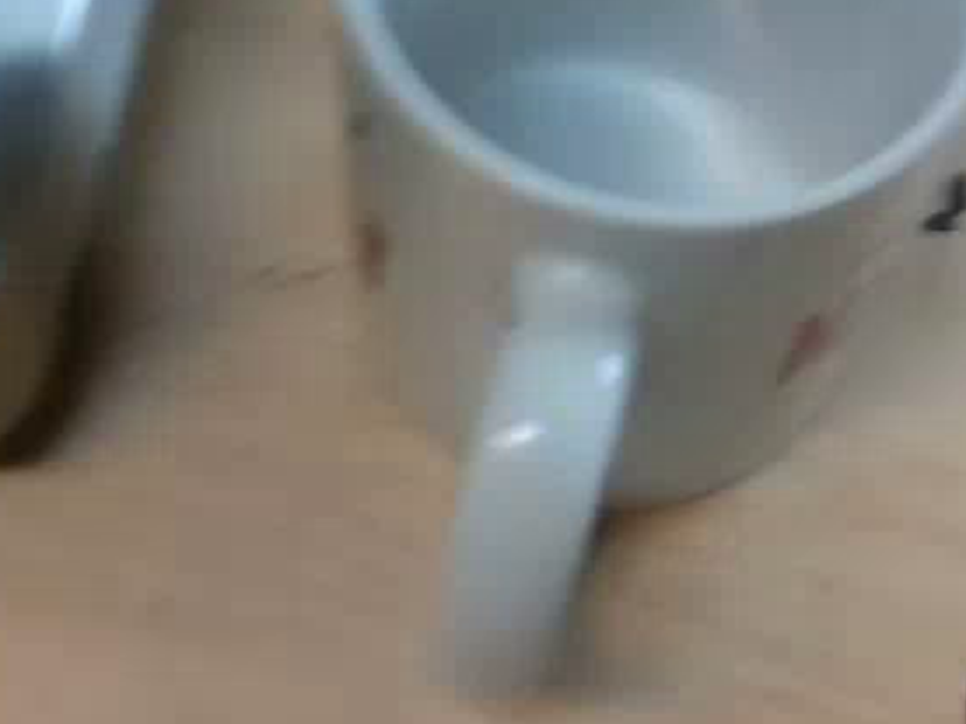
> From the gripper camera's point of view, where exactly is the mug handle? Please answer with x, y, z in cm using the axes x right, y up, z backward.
(1.4, -0.4, -24.4)
